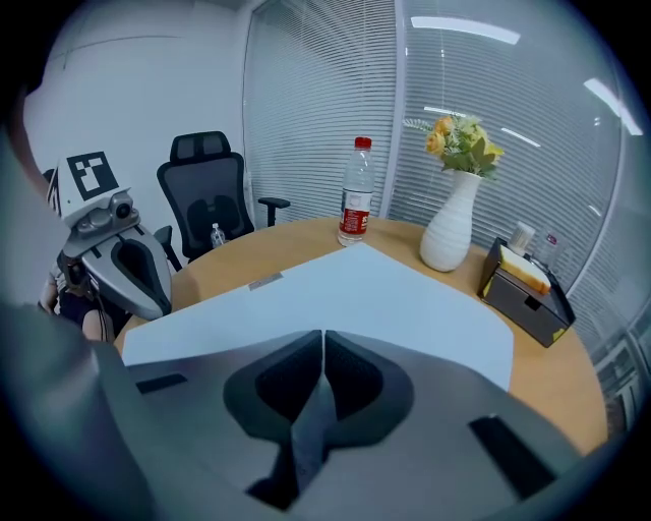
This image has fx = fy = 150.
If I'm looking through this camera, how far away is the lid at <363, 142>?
The lid at <363, 142> sits about 24.2 cm away.
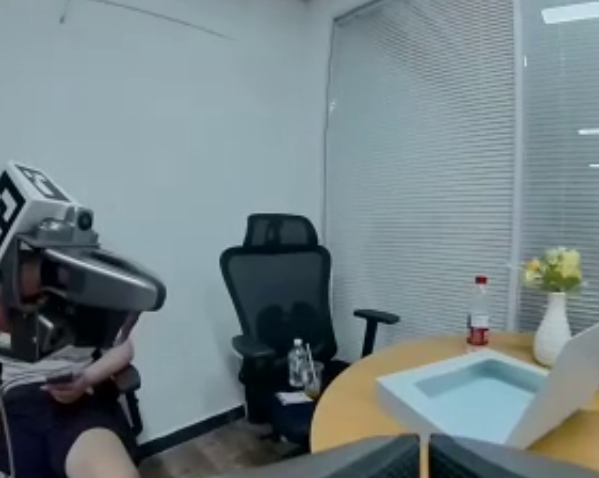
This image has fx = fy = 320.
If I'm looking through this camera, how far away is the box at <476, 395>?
The box at <476, 395> sits about 53.2 cm away.
